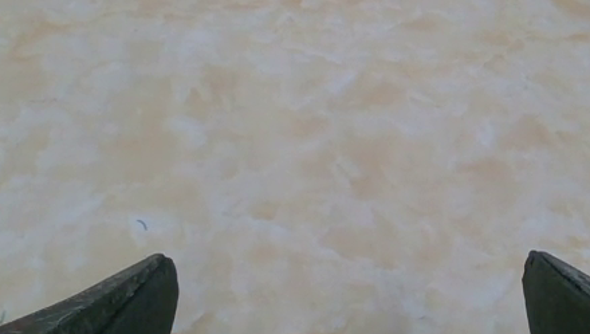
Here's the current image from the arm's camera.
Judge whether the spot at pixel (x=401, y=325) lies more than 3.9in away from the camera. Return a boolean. true
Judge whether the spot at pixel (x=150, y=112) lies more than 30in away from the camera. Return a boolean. false
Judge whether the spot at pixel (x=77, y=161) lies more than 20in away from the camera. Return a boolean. false
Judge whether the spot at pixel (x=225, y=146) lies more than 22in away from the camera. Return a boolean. false
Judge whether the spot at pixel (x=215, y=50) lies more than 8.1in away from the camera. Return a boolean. true
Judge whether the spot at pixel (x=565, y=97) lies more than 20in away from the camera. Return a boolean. false
